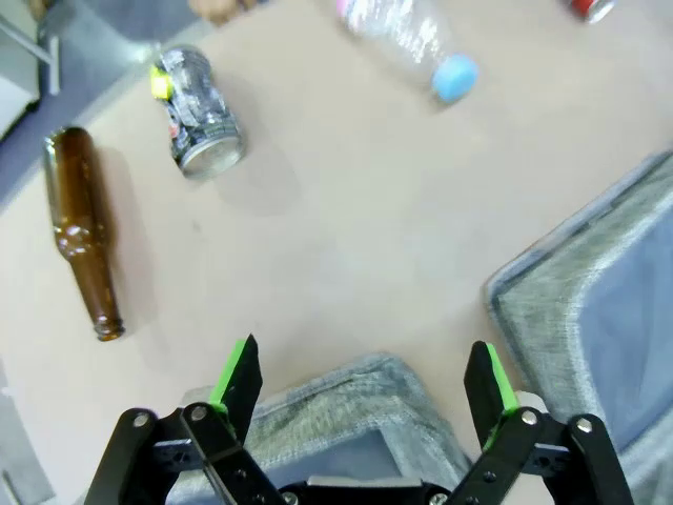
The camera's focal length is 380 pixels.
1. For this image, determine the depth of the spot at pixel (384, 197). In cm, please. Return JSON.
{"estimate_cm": 26.8}
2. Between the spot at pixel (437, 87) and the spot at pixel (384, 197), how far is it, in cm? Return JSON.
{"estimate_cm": 8.8}
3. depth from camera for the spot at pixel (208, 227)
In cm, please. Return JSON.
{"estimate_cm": 28.4}
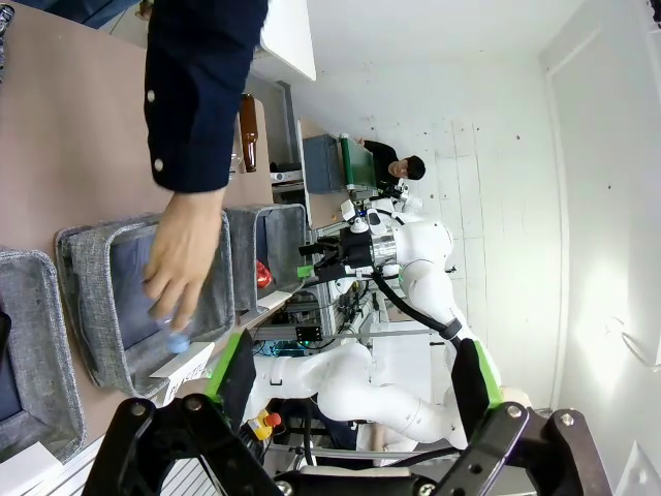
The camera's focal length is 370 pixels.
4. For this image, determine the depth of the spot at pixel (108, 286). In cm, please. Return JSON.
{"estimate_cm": 36.6}
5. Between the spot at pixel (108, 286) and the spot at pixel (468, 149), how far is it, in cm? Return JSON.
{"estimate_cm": 298.4}
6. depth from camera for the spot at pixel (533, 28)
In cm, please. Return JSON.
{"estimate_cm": 207.1}
